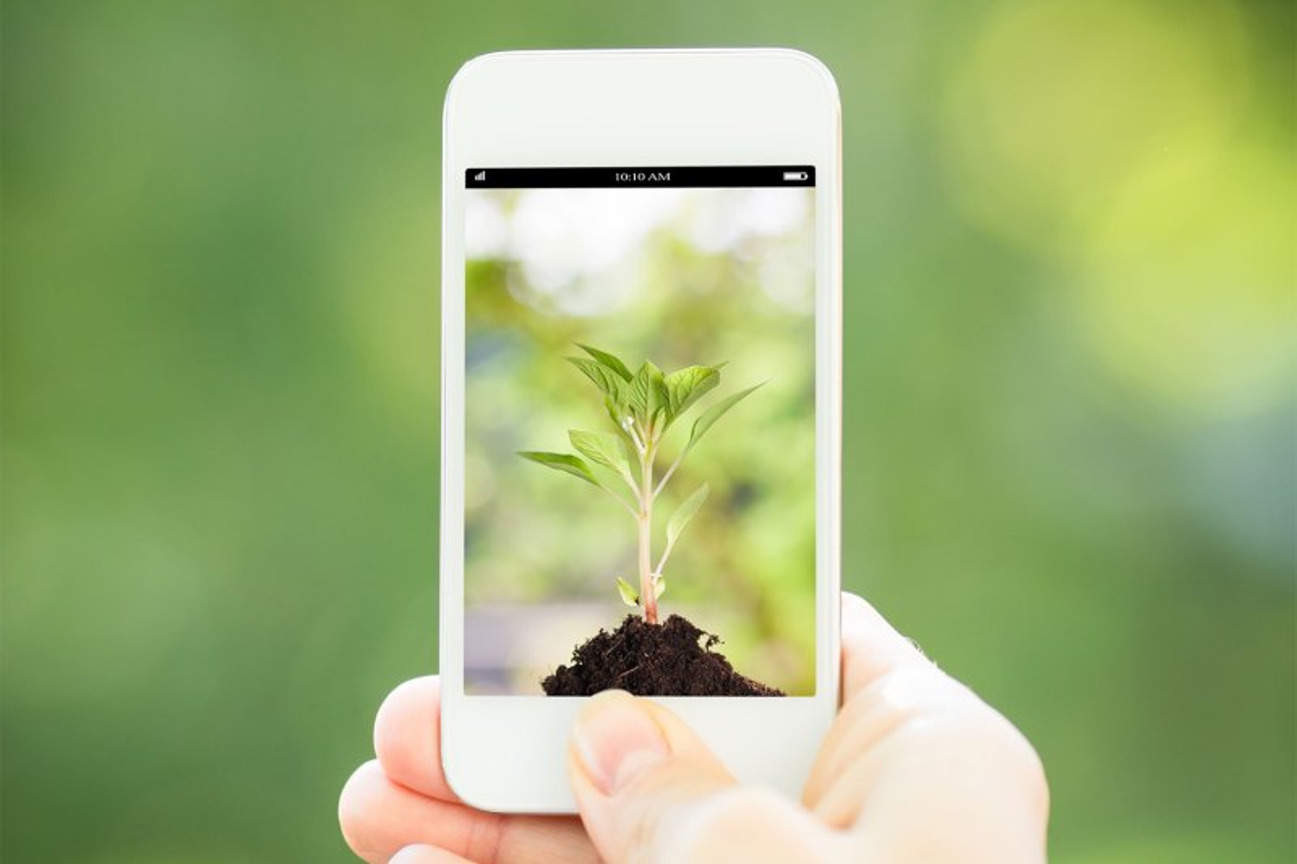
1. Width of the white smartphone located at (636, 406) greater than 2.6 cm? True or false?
true
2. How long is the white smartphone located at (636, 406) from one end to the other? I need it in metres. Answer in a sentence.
The longest side of the white smartphone located at (636, 406) is approximately 0.114 m.
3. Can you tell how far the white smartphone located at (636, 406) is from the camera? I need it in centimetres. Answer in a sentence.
In this image, the depth of the white smartphone located at (636, 406) is roughly 28.0 cm.
